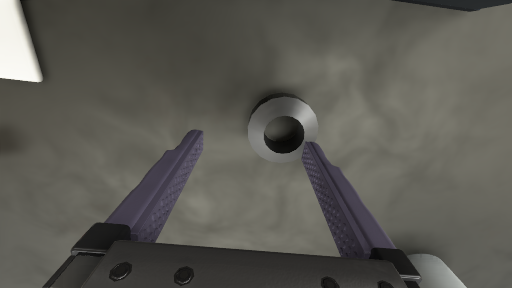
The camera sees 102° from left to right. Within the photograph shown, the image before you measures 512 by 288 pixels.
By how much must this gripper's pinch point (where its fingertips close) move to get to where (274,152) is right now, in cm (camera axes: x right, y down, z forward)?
(1.8, 0.7, 1.9)

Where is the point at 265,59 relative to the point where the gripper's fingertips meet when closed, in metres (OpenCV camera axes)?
(0.010, -0.074, 0.010)

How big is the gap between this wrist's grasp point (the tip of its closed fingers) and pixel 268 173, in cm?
6.8

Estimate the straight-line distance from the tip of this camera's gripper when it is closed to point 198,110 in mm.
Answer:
68

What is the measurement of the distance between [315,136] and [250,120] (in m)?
0.061

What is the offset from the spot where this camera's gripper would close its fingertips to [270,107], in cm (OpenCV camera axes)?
(1.4, -3.2, 0.6)

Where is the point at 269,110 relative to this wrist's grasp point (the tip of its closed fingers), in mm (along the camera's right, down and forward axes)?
(13, -29, 6)

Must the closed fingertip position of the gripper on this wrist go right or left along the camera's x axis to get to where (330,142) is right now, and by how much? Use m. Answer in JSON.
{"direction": "right", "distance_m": 0.078}

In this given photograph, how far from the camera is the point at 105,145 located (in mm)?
212

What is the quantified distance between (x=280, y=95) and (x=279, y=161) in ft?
0.202

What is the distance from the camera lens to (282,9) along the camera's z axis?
0.534 ft

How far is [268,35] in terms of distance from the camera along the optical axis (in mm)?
170

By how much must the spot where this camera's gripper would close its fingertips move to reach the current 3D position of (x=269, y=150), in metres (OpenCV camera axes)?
(0.014, 0.005, 0.018)

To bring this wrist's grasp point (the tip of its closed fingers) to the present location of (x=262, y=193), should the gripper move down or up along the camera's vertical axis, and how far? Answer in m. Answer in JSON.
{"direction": "down", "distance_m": 0.056}

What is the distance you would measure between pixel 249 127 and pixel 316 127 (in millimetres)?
60

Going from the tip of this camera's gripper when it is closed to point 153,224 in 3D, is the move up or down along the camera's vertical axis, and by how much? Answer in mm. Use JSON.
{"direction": "down", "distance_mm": 32}

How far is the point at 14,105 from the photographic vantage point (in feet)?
0.638

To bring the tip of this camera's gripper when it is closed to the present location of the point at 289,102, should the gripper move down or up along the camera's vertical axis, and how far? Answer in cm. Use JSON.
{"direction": "up", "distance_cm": 3.6}

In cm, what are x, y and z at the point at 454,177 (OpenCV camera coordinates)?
(22.0, 3.7, 22.9)

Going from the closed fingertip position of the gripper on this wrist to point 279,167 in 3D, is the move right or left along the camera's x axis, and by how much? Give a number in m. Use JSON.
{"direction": "right", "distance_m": 0.027}
